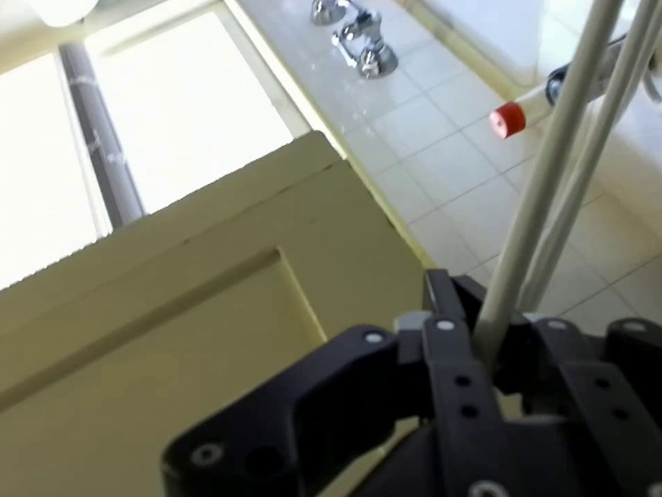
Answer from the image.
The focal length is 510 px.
the spot at (597, 229) distance from viewpoint: 640 mm.
the spot at (627, 232) distance from viewpoint: 628 mm.
the spot at (600, 298) distance from viewpoint: 589 mm.
the spot at (162, 275) distance from viewpoint: 347 mm.
the spot at (547, 43) distance from viewpoint: 640 mm.
the spot at (258, 236) distance from viewpoint: 346 mm.
